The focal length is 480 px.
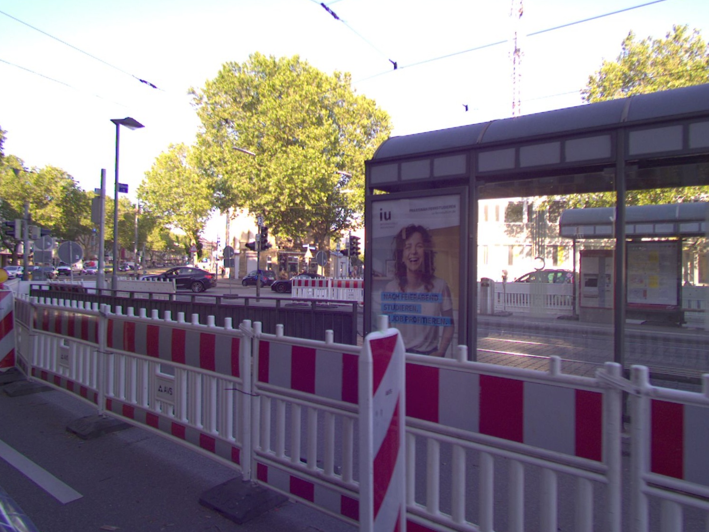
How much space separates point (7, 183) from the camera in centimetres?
7062

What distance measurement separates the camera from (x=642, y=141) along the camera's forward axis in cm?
390

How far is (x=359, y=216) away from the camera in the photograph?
52.1 m

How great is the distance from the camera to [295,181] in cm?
3975

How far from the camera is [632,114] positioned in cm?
401

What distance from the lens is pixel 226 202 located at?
41.1m

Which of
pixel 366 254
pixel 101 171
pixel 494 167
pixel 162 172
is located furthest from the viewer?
pixel 162 172

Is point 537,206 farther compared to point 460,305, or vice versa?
point 460,305

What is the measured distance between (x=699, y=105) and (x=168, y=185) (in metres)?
66.7

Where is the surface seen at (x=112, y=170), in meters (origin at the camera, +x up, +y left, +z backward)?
(2.00, 5.19, -10.37)

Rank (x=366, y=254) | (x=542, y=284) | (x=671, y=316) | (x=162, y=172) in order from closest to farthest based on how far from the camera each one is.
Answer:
(x=542, y=284)
(x=366, y=254)
(x=671, y=316)
(x=162, y=172)

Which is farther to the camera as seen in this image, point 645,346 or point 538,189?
point 645,346

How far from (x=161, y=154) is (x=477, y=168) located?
2881 inches

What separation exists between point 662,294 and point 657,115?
10271 mm

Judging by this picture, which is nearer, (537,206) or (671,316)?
(537,206)

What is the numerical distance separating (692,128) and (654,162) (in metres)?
1.68

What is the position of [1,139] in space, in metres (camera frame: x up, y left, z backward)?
(10.62, 30.30, -41.79)

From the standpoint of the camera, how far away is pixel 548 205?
14.2ft

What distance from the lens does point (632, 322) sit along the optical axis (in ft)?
12.8

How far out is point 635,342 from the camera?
33.4ft

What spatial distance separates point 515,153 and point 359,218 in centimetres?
4783

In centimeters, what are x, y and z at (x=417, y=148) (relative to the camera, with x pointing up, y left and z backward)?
(131, -72, -542)

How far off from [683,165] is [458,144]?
2.48m
